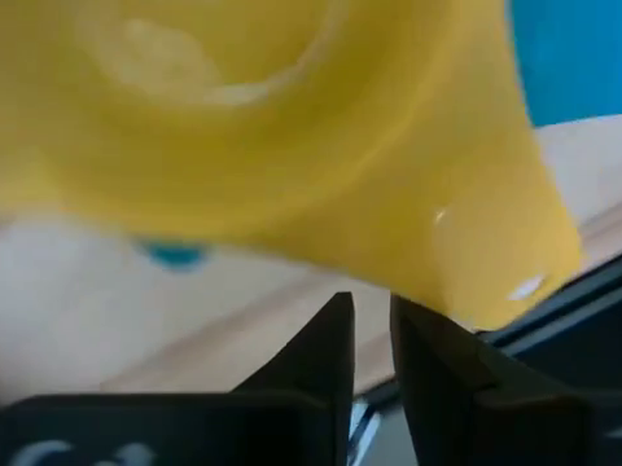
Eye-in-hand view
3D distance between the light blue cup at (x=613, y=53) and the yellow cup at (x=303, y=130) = 8.6 centimeters
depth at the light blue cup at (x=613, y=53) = 10.8 centimeters
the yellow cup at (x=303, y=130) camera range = 11.0 centimeters
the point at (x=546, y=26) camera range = 10.3 centimeters
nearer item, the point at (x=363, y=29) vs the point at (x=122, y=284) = the point at (x=363, y=29)
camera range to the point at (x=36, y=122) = 10.7 centimeters
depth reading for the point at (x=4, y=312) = 13.8 centimeters
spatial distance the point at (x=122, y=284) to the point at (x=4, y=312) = 4.0 centimeters
